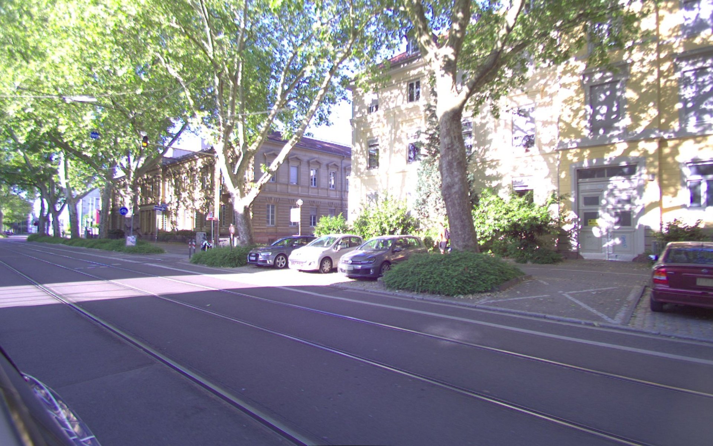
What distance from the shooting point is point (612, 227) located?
56.1 feet

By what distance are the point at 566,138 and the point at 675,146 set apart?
4167mm

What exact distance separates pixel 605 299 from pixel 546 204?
356 inches

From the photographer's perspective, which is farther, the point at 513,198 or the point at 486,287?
the point at 513,198

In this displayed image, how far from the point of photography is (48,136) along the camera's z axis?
2830 centimetres

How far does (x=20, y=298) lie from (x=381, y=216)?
15.9 m

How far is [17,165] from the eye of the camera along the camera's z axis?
52459 millimetres

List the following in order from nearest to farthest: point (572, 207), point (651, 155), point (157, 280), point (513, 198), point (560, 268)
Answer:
point (157, 280) → point (560, 268) → point (651, 155) → point (572, 207) → point (513, 198)

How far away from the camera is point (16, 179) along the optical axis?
54.1 meters

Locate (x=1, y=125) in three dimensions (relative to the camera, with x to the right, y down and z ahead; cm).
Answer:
(-2334, -625, 2473)

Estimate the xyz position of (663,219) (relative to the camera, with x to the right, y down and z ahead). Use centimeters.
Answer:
(1363, -8, 1614)

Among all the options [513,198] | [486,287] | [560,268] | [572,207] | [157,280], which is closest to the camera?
[486,287]

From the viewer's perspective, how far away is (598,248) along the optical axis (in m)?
17.4

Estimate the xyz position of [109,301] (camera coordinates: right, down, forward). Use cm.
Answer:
(-521, 168, 798)

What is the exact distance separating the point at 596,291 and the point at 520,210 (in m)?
7.59

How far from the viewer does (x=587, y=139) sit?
17.5m

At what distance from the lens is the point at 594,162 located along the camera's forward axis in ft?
56.8

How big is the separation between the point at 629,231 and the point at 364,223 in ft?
42.8

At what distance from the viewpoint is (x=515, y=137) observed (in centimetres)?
2060

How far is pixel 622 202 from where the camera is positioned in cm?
1687

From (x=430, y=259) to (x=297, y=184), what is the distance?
30.4 meters

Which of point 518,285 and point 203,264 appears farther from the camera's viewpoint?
point 203,264

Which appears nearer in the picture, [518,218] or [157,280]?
[157,280]
